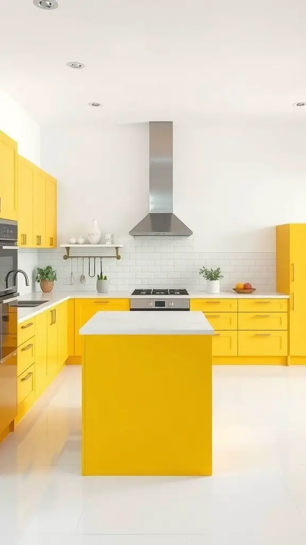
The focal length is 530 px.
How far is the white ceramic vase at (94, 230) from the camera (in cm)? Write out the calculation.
Opposite edges: (95, 219), (93, 244)
Actual size ≈ 30.5 cm
Size in the image = √((95 - 93)² + (244 - 219)²) = 25 px
Distance from the camera = focal length · actual size / size in the image = 530 · 30.5 / 25 = 646.6 cm
